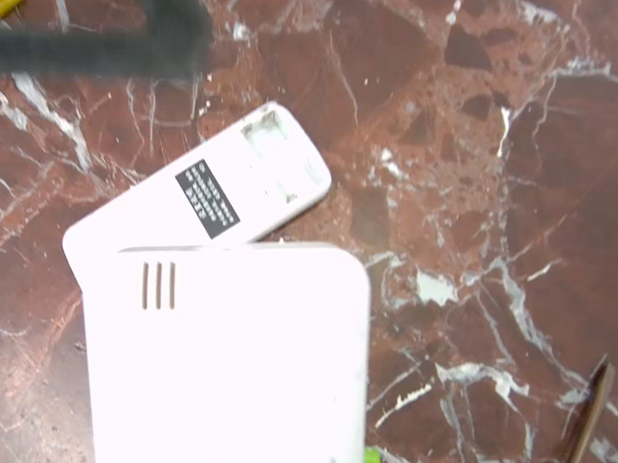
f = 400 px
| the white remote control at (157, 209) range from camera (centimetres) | 19 |
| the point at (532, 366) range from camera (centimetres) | 21 |
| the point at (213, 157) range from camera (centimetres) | 20 |
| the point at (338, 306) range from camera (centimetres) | 7 |
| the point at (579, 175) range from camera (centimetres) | 25 |
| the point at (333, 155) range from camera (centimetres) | 23 |
